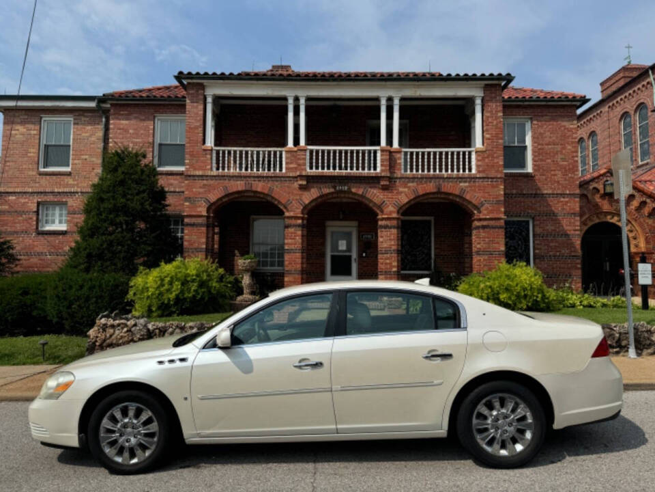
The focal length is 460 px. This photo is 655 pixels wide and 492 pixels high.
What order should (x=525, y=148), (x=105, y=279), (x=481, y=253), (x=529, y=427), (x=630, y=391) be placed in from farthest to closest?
(x=525, y=148), (x=481, y=253), (x=105, y=279), (x=630, y=391), (x=529, y=427)

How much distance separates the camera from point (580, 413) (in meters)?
3.92

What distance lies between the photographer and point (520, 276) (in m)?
10.7

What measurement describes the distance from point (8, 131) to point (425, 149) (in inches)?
583

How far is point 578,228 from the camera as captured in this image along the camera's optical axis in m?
15.6

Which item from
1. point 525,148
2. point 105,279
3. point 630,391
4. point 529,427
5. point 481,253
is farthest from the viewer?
point 525,148

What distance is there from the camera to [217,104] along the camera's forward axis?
1451 centimetres

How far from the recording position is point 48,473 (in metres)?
3.91

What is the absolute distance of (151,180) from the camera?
1279 centimetres

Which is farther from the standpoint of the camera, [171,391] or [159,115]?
[159,115]

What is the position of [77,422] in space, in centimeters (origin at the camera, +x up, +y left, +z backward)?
(-148, 210, -387)

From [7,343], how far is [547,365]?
983cm

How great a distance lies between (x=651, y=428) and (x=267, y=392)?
403cm

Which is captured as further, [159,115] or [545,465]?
[159,115]

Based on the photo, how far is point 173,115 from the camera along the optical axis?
15961 millimetres

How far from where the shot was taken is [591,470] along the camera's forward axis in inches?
150

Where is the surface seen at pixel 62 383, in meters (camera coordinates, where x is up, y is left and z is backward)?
(-1.18, 2.28, -3.96)

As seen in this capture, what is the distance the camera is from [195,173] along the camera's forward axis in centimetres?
1350

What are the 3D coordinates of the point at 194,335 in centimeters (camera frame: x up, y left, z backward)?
(-86, 128, -443)

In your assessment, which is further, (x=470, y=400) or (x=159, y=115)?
(x=159, y=115)

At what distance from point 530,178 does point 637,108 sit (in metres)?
10.9

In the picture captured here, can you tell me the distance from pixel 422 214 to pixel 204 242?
7.34 metres

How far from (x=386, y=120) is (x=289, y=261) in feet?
19.5
